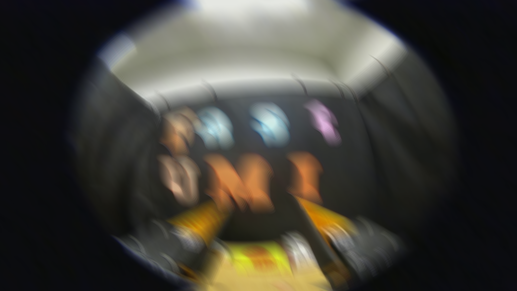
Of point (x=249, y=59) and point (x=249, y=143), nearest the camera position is point (x=249, y=143).
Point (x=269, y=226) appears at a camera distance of 0.67 meters.
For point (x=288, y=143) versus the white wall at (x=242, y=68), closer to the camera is point (x=288, y=143).
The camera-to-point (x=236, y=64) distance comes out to 1.68 meters.
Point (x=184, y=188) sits 0.76 meters from the camera.
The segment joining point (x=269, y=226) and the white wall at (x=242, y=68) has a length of 2.23 meters.
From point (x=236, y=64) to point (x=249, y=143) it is 1.80 meters.
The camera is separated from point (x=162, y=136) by 0.87 meters.
